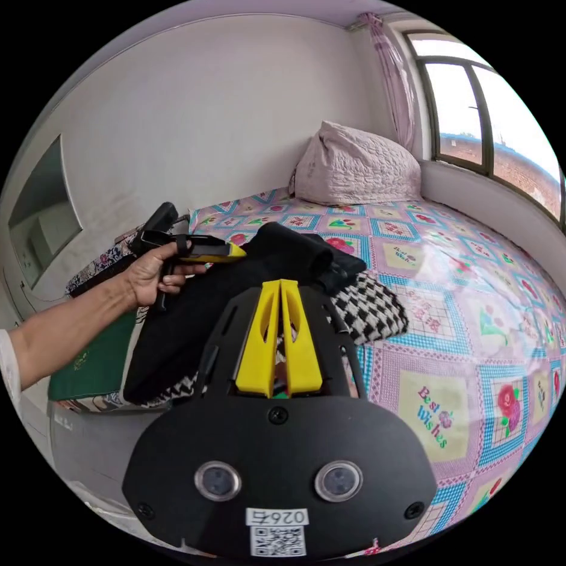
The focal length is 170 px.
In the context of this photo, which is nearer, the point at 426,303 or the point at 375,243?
the point at 426,303

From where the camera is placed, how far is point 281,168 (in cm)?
124.6

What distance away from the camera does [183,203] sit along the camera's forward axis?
120.4 cm

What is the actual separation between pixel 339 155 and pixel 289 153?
52.8 cm

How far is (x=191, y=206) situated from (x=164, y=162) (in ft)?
1.530

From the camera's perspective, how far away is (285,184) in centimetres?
132.2

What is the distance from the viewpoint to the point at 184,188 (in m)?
1.137

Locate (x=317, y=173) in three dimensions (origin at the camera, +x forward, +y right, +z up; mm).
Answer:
(952, 221, 699)

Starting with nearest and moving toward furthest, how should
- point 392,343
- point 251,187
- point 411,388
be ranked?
point 411,388, point 392,343, point 251,187

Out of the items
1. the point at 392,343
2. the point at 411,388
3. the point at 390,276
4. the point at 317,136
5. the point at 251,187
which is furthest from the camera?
the point at 251,187

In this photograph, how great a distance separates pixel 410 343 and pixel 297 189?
3.966 feet

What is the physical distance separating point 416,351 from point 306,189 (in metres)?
1.148

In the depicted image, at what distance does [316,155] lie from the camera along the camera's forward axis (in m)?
0.911

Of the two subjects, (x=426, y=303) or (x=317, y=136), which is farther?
(x=317, y=136)

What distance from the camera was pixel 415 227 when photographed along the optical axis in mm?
647

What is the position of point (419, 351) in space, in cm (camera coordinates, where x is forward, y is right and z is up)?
(23.4, 25.0, -12.2)

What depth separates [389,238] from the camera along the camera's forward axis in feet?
1.891

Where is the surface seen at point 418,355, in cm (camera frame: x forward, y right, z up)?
(23.0, 24.2, -12.7)

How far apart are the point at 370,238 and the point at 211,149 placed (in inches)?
52.86

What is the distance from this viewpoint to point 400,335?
0.270 meters

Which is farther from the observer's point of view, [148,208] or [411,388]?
[148,208]

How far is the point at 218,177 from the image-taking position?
3.859 feet

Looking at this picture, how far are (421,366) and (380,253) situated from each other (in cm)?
38.0
